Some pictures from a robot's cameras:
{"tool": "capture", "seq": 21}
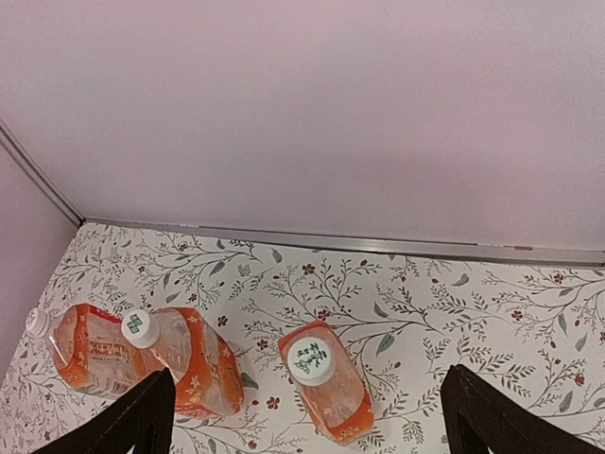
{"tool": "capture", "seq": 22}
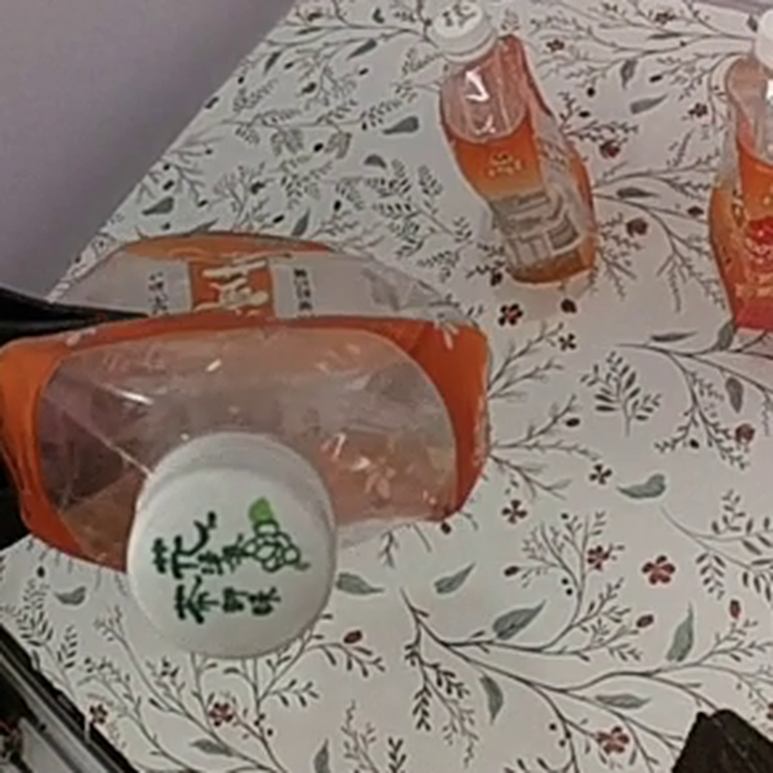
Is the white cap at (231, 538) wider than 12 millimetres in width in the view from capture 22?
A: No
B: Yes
B
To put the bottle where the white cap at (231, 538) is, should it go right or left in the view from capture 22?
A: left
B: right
A
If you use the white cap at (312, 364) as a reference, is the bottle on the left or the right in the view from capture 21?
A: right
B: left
B
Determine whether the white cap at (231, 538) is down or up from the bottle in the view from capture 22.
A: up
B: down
B
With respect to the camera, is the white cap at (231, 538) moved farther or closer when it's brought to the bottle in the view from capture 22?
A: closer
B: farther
B
